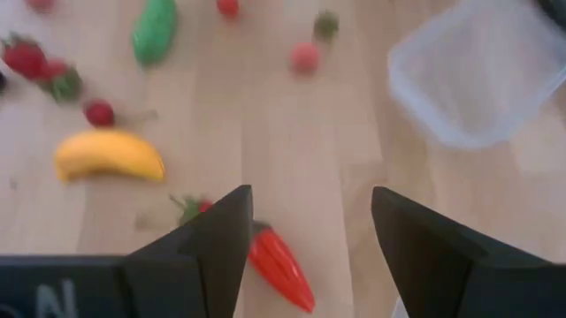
- offset from gripper axis to the red pepper at (271, 257): 1.8 cm left, 9.6 cm down.
- TCP approach offset of the red pepper at (271, 257): 8.8 cm.
- fingers to the banana at (101, 150) forward along the tool axis: 12.9 cm.
